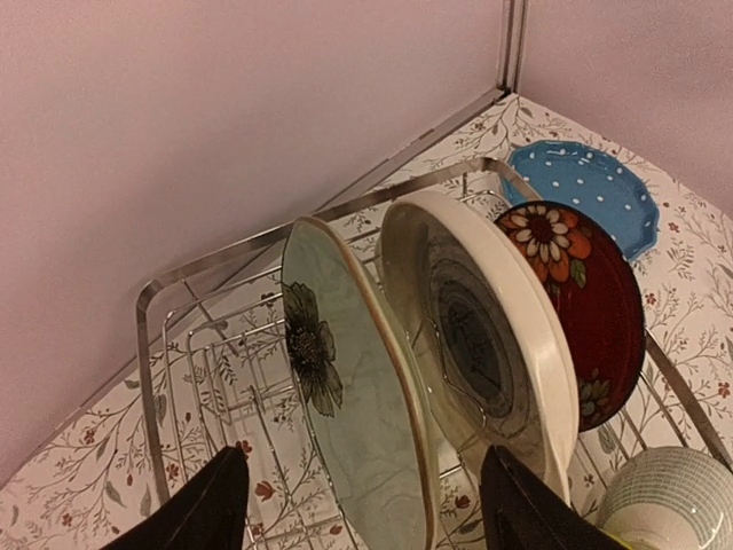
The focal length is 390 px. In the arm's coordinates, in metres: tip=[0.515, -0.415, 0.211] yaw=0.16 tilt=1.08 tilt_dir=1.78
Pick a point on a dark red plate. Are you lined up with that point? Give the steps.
Dark red plate: at (584, 272)
Going straight down, the gripper lands at: (389, 500)
Gap right in the picture ≈ 0.126 m
Gap up in the picture ≈ 0.111 m
Picture right, in the arm's axes = (cos(yaw), sin(yaw)) = (cos(0.16), sin(0.16)) = (0.987, 0.159)
Picture up, in the arm's axes = (-sin(yaw), cos(yaw)) = (-0.159, 0.987)
Move = gap right × picture right + gap up × picture up = 0.126 × (0.987, 0.159) + 0.111 × (-0.159, 0.987) = (0.107, 0.130) m
Goal = tip + move = (0.515, -0.415) + (0.107, 0.130) = (0.622, -0.285) m
Length of the move = √(0.107² + 0.130²) = 0.168 m
Lined up (within 0.02 m)? 0.168 ≥ 0.02, so no
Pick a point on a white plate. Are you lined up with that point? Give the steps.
White plate: at (456, 275)
Going straight down, the gripper lands at: (389, 500)
Gap right in the picture ≈ 0.044 m
Gap up in the picture ≈ 0.107 m
Picture right, in the arm's axes = (cos(yaw), sin(yaw)) = (cos(0.16), sin(0.16)) = (0.987, 0.159)
Picture up, in the arm's axes = (-sin(yaw), cos(yaw)) = (-0.159, 0.987)
Move = gap right × picture right + gap up × picture up = 0.044 × (0.987, 0.159) + 0.107 × (-0.159, 0.987) = (0.026, 0.113) m
Goal = tip + move = (0.515, -0.415) + (0.026, 0.113) = (0.541, -0.302) m
Length of the move = √(0.026² + 0.113²) = 0.116 m
Lined up (within 0.02 m)? 0.116 ≥ 0.02, so no
